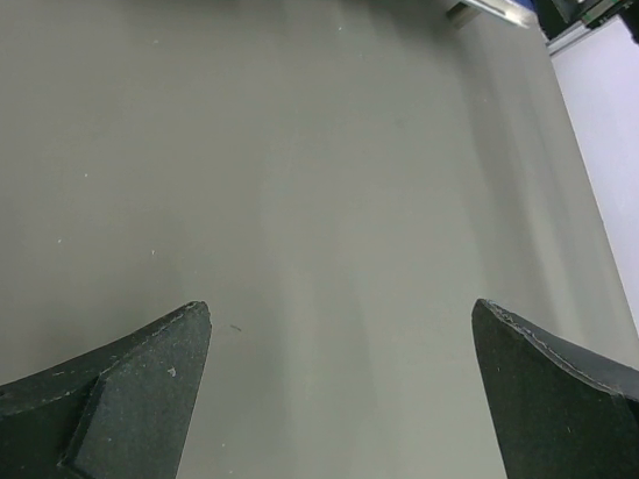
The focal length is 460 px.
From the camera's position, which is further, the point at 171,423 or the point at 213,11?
the point at 213,11

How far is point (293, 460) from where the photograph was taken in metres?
0.22

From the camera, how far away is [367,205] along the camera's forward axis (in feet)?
1.04

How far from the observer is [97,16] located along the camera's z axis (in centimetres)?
23.3

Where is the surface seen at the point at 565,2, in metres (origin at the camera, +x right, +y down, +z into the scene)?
(0.214, -0.207, 0.390)

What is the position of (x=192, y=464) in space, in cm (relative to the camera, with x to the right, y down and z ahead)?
(-5.4, 9.5, 19.0)

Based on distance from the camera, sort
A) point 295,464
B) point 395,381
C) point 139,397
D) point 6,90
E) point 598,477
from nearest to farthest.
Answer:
point 598,477 < point 139,397 < point 6,90 < point 295,464 < point 395,381

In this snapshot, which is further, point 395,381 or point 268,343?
point 395,381

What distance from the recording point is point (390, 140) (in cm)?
36.2

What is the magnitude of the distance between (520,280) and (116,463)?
0.41m

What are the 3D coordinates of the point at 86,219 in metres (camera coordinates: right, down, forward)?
(-0.099, -0.009, 0.197)

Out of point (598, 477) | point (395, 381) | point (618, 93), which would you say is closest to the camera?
point (598, 477)

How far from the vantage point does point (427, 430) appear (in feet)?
0.93

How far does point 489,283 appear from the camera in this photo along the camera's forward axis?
0.39 m

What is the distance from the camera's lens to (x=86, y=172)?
0.20m

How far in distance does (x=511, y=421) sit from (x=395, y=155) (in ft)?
0.89

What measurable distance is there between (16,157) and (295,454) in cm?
18.1

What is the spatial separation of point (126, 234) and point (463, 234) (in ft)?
0.92

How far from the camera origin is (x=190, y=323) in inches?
5.18

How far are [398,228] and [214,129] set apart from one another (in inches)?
5.86

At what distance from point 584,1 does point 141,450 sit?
0.47m

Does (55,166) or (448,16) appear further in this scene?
(448,16)

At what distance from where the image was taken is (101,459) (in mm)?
84
